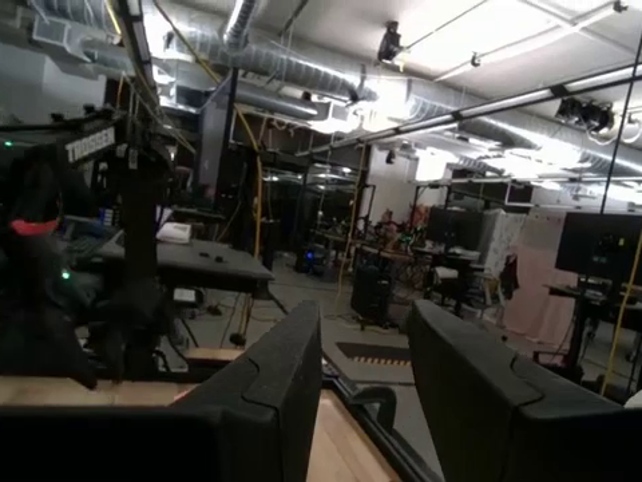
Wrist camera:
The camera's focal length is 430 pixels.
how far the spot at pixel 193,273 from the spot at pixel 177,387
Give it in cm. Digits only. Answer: 43.6
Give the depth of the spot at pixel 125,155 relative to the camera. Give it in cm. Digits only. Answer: 60.7
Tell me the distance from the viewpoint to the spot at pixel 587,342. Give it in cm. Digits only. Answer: 302.7
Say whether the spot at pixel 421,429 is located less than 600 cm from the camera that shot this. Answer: Yes.
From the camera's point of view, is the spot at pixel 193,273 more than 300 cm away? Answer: No.
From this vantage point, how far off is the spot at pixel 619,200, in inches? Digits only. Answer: 216.4
